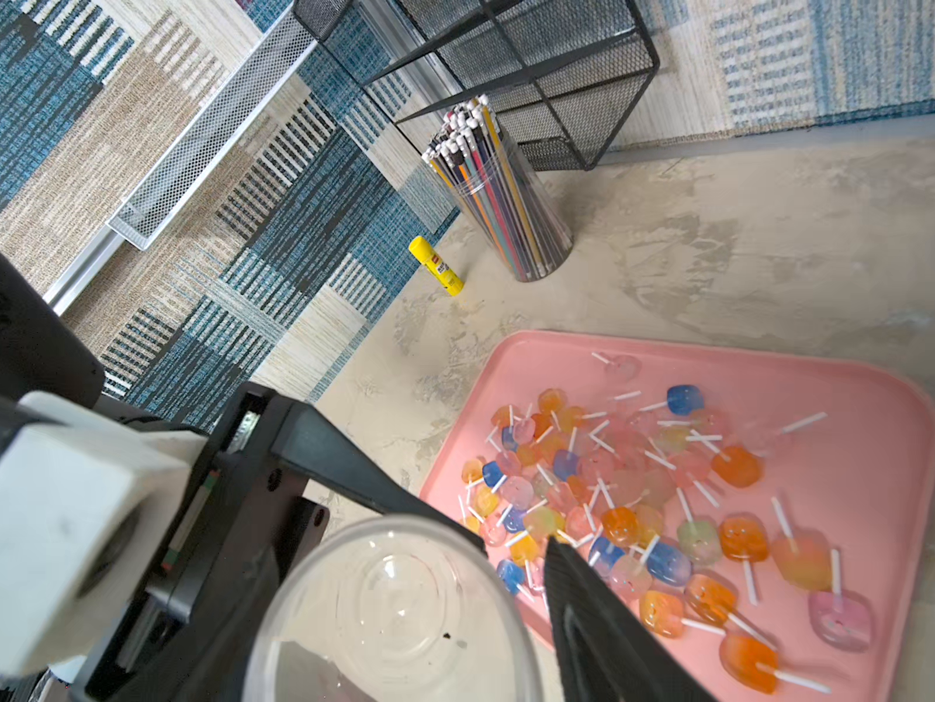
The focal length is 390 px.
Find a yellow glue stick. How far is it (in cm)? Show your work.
Pixel: (422, 250)
Endpoints: (412, 240), (460, 291)
Span in the image = sqrt((460 - 412)^2 + (291 - 240)^2) = 70 px
Real span ≈ 10.1 cm
Depth = focal length * real span / span in the image = 390 * 10.1 / 70 = 56.3 cm
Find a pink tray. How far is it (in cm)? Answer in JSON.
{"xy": [854, 474], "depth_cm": 21.0}
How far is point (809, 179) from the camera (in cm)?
31.8
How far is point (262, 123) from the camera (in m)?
0.627
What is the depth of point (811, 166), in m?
0.322
